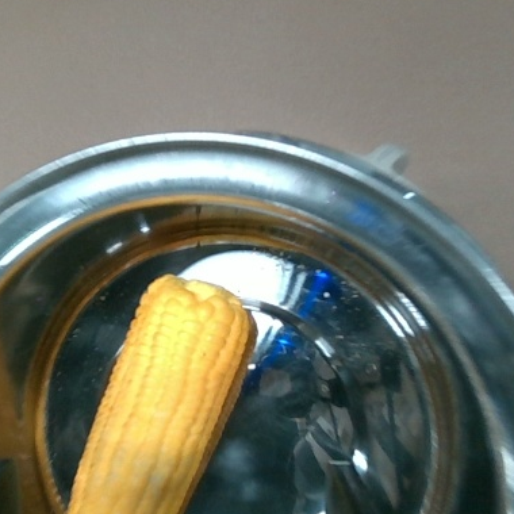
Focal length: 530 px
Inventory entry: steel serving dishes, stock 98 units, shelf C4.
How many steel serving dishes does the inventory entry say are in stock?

98 units

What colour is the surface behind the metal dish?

The surface is a greyish brown.

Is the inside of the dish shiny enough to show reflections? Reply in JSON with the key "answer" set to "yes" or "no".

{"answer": "yes"}

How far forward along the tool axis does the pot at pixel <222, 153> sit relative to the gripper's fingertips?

0.5 inches

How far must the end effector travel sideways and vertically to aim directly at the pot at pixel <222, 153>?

right 0.6 inches, then up 4.0 inches

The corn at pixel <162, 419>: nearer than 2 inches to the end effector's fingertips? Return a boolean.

true

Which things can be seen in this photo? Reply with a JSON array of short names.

["corn cob", "shiny metal dish", "greyish-brown surface"]

